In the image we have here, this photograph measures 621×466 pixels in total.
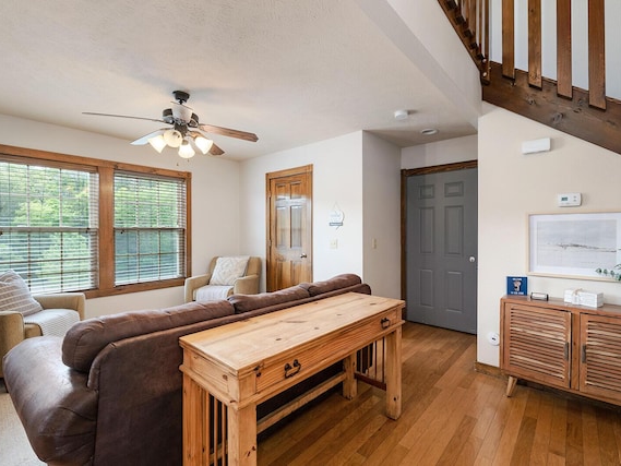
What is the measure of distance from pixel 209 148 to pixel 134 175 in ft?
6.76

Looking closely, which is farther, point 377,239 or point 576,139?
point 377,239

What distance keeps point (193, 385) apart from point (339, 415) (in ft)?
3.73

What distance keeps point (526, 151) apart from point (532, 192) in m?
0.34

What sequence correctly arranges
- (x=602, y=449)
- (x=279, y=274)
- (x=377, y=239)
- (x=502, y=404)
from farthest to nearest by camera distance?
(x=279, y=274)
(x=377, y=239)
(x=502, y=404)
(x=602, y=449)

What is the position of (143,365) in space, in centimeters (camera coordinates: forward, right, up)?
(136, -73, -58)

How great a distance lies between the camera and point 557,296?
2295 millimetres

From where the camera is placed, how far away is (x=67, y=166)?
3.62 meters

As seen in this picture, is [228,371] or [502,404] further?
[502,404]

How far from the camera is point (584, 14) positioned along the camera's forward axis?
278cm

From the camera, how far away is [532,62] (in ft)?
7.76

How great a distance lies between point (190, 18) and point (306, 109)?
4.44ft

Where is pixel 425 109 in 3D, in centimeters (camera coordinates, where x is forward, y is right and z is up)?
(279, 109, 117)

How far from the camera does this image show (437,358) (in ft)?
9.72

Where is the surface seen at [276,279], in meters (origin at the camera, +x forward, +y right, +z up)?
(4.45, -0.48, -0.69)

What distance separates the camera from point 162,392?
142 centimetres

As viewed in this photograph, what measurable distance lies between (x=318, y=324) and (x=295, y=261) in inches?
102

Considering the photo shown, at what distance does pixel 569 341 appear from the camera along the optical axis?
6.57ft

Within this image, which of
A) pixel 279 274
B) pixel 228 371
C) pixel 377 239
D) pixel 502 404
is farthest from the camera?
pixel 279 274

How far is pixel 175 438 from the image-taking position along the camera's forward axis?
58.4 inches

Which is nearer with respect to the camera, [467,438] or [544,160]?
[467,438]

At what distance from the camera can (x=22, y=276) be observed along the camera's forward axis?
3398 millimetres

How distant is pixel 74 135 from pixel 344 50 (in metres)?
3.41
